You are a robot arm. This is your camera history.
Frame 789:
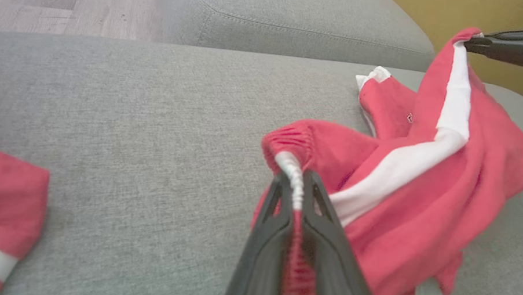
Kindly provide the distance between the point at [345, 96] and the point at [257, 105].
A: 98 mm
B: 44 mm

A: 98 mm

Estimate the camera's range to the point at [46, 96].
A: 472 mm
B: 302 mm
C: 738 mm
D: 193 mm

D: 193 mm

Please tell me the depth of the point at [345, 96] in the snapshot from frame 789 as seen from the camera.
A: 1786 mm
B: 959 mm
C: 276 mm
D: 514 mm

C: 276 mm

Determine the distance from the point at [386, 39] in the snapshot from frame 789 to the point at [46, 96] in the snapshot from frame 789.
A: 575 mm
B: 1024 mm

A: 575 mm

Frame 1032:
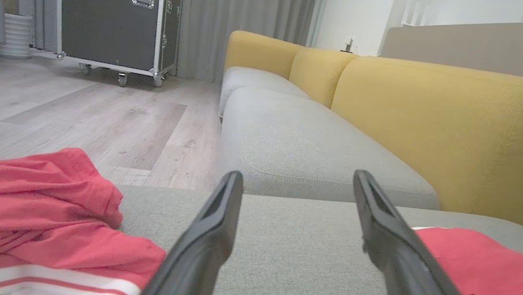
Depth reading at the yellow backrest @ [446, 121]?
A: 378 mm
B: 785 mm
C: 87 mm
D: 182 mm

B: 785 mm

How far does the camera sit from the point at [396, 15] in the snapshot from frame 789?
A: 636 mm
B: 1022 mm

A: 636 mm

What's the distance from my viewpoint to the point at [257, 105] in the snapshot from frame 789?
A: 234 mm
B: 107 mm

A: 234 mm

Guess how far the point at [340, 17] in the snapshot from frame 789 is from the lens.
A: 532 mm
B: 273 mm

A: 532 mm

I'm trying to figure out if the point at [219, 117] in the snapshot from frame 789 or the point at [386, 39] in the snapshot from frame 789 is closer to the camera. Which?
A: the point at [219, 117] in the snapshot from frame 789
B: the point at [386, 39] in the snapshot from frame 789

A: the point at [219, 117] in the snapshot from frame 789

